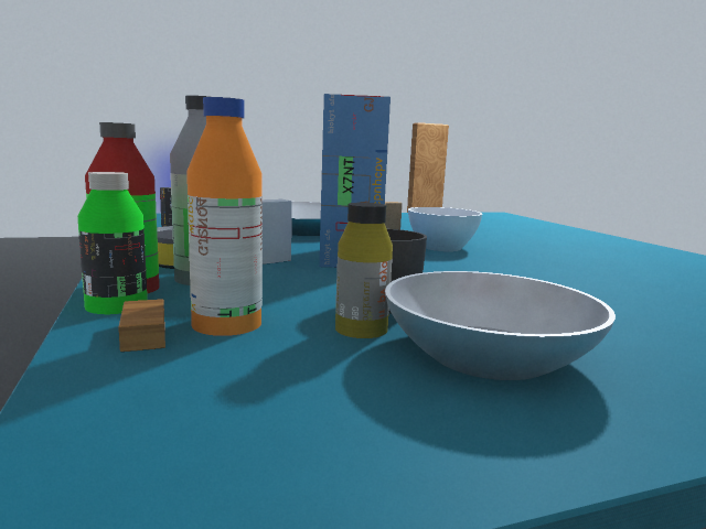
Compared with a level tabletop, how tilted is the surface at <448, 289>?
About 60°
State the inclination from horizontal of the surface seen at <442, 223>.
About 78°
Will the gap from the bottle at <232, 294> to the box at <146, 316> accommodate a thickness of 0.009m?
Yes
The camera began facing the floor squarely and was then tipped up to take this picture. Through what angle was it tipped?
About 77°
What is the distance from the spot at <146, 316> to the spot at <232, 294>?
About 0.063m
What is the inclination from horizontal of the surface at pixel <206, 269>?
About 90°
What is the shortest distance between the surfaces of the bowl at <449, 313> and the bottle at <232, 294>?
About 0.102m
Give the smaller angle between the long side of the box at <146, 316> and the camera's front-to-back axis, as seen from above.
About 21°
